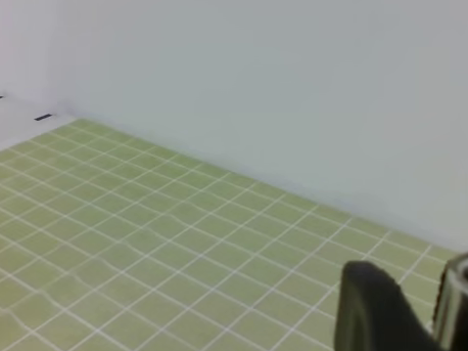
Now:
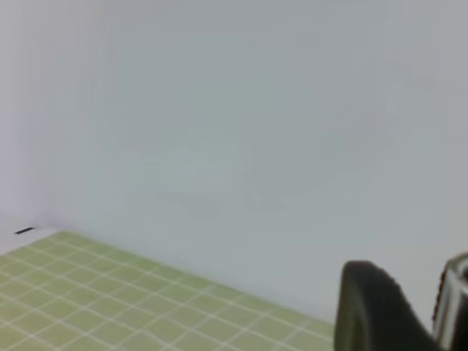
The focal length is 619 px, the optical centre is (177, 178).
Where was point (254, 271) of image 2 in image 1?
[269, 162]
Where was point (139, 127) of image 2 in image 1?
[161, 19]
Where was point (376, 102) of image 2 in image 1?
[401, 3]
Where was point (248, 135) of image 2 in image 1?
[271, 31]
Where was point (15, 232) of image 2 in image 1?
[35, 119]
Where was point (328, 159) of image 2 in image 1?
[349, 57]
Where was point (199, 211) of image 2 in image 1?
[218, 104]
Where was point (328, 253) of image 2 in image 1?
[341, 146]
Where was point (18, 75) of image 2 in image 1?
out of view
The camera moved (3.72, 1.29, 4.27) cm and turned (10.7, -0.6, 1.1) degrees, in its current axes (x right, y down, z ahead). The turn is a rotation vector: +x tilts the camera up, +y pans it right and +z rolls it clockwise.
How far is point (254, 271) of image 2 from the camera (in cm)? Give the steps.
Match in image 1: (269, 162)
Lens distortion: small
With the camera's turn undone = (269, 162) rotated by (-10.7, 0.6, -1.1) degrees = (278, 277)
Parallax in x = 278 − 254 = 24 px
Pixels from centre = 278 − 177 = 101 px
Depth = (focal length × move right − pixels from centre × move ahead) / parallax = (619 × 3.72 − 101 × 4.27) / 24 = (2302.68 − 431.27) / 24 = 1871.41 / 24 = 78.0 cm
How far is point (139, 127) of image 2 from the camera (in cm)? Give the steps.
Match in image 1: (161, 19)
Lens distortion: small
With the camera's turn undone = (161, 19) rotated by (-10.7, 0.6, -1.1) degrees = (166, 138)
Parallax in x = 166 − 139 = 27 px
Pixels from centre = 166 − 177 = -11 px
Depth = (focal length × move right − pixels from centre × move ahead) / parallax = (619 × 3.72 − (-11) × 4.27) / 27 = (2302.68 − (-46.97)) / 27 = 2349.65 / 27 = 87.0 cm
